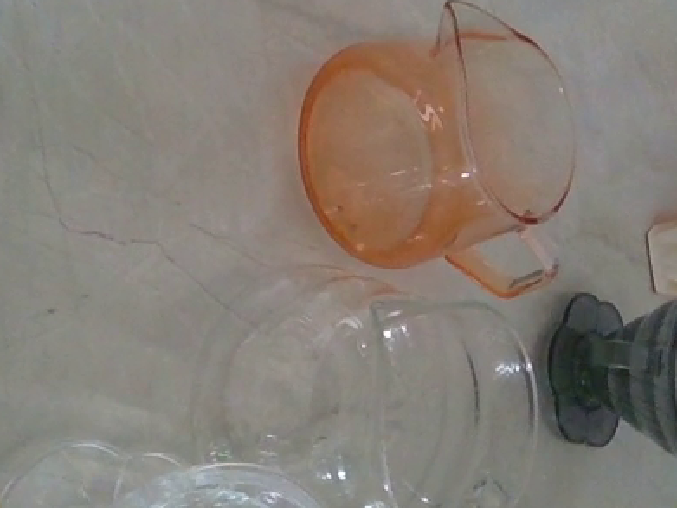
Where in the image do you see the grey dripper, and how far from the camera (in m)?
(x=653, y=377), 0.351 meters
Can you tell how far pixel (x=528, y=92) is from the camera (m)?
0.281 meters
